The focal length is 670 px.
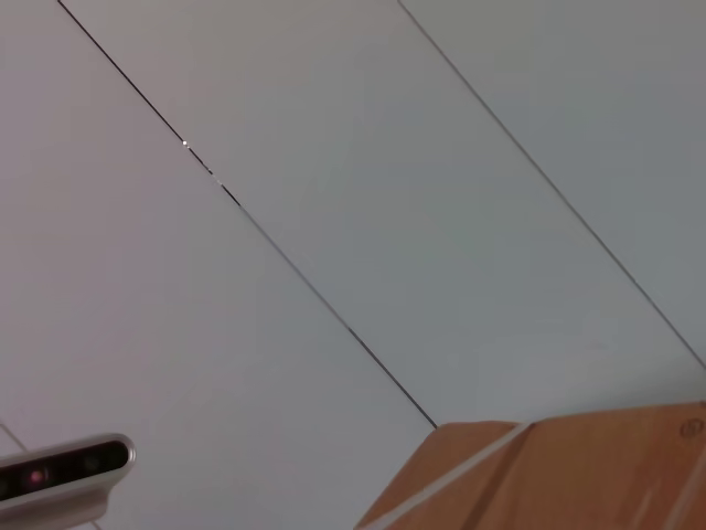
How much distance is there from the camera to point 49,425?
657mm

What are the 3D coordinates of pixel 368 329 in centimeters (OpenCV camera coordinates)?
(0.9, 6.3, 66.4)

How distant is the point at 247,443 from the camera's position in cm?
68.0

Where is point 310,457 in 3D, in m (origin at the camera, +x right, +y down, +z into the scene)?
(-0.051, 0.196, 0.689)

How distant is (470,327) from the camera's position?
66.4cm

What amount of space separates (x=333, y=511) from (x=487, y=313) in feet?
0.859

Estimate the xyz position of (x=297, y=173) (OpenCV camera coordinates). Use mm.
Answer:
(-59, -87, 626)

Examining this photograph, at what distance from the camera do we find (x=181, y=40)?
59.7cm

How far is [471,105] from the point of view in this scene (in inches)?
23.62

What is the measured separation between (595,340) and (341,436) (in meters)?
0.273

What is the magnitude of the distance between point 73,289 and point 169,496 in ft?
0.744

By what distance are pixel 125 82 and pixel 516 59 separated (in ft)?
1.135

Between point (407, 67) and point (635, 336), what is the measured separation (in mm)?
344

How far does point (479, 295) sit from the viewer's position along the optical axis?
0.660 m

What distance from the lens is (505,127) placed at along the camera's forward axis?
0.601 m

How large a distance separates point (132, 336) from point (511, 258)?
0.374 m

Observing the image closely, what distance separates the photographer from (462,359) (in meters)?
0.671

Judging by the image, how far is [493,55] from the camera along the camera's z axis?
1.883ft
